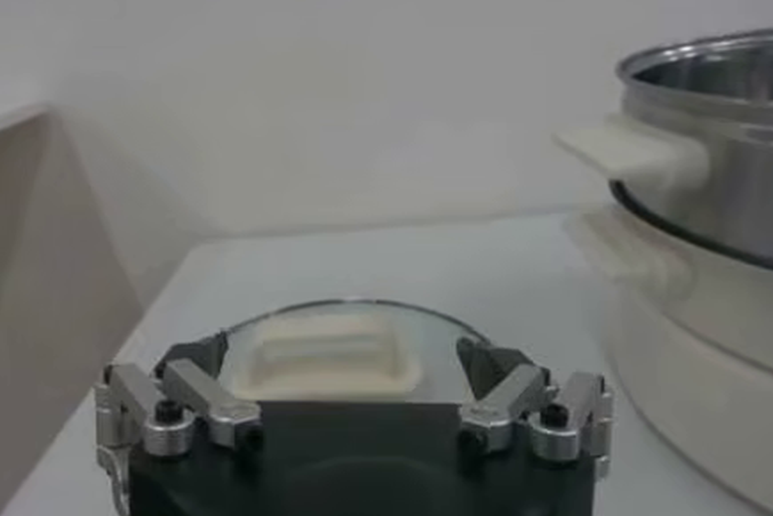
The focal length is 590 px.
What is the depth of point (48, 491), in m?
0.393
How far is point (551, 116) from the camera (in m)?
0.670
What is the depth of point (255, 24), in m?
0.680
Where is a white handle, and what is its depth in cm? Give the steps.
Pixel: (633, 152)
Opposite edges: (557, 133), (707, 171)
Span in the image = sqrt((707 - 557)^2 + (171 - 133)^2) = 155 px
Real span ≈ 8.2 cm
Distance from the camera = focal length * real span / span in the image = 590 * 8.2 / 155 = 31.2 cm
